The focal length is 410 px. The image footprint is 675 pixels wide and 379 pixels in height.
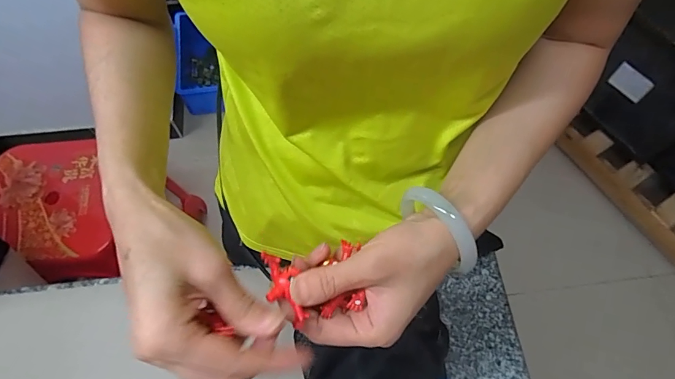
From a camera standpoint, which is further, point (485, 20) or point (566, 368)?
point (566, 368)

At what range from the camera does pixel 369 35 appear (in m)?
0.227

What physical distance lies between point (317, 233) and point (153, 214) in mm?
177

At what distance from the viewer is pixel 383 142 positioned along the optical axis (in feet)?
1.081

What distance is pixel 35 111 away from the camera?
1345mm

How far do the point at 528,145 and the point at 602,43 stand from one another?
0.119 m

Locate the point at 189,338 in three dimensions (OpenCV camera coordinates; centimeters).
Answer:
(-7.5, 7.6, 20.8)

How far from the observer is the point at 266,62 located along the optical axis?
241 mm

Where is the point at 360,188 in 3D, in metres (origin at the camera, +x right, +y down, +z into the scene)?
(0.019, -0.001, 0.337)

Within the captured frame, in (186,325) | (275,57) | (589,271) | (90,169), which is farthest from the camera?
(589,271)

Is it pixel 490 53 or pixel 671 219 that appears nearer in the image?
pixel 490 53

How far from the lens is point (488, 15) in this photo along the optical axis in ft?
0.721

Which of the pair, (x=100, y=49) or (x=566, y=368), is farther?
(x=566, y=368)

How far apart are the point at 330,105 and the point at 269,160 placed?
95 millimetres

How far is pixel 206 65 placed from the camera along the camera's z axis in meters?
0.573

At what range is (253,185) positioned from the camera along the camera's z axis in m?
0.380

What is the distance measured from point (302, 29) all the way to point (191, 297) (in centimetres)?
15.8

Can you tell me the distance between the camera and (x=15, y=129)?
1335 millimetres

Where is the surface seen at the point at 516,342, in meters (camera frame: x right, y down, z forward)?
(0.251, 0.215, 0.572)

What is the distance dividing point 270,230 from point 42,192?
2.564ft

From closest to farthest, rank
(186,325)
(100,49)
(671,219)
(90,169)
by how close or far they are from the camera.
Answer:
(186,325) → (100,49) → (90,169) → (671,219)

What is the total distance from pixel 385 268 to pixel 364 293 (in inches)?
1.11

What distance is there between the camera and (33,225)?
87.3cm
